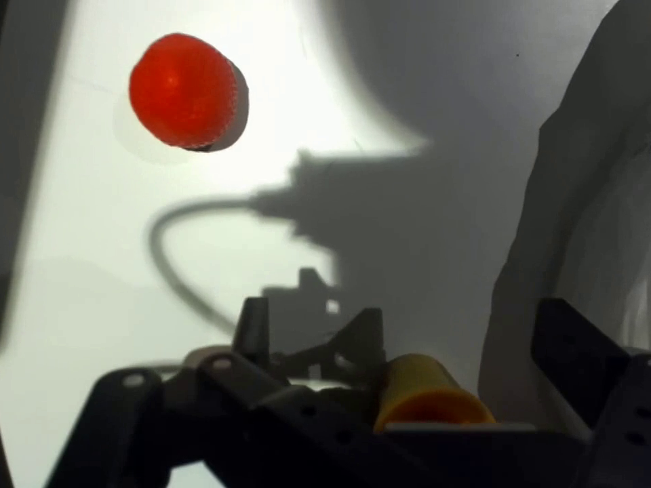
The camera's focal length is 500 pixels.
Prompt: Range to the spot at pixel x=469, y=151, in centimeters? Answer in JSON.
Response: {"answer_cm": 23.5}

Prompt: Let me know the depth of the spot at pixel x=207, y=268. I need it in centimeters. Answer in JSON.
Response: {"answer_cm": 24.7}

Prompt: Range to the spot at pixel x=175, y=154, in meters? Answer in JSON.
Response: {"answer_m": 0.236}

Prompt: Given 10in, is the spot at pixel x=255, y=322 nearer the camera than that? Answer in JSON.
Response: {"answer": true}

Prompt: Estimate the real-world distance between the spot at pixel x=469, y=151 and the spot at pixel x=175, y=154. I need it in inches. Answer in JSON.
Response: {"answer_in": 5.5}

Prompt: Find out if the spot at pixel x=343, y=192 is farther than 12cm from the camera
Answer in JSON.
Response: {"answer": true}

